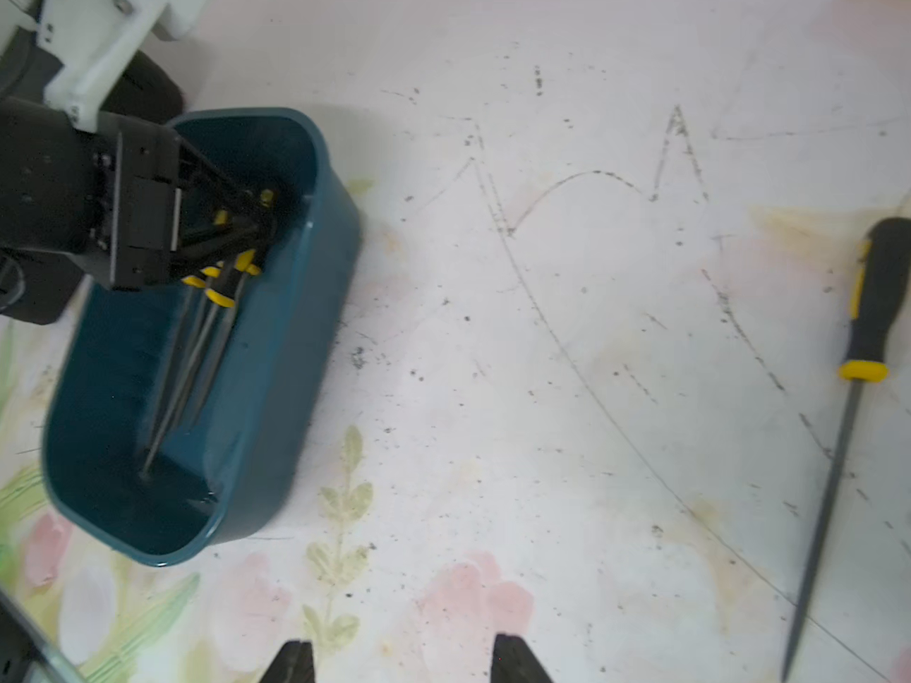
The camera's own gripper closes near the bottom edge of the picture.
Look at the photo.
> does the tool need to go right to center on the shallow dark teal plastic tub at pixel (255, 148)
No.
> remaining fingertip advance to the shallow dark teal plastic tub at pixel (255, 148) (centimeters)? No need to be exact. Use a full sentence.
Depth-wise, along the approach, the shallow dark teal plastic tub at pixel (255, 148) lies in front of the fingers by 28 cm.
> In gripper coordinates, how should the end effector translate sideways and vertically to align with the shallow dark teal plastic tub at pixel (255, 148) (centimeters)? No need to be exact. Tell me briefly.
Go 9 cm to the left and 8 cm up.
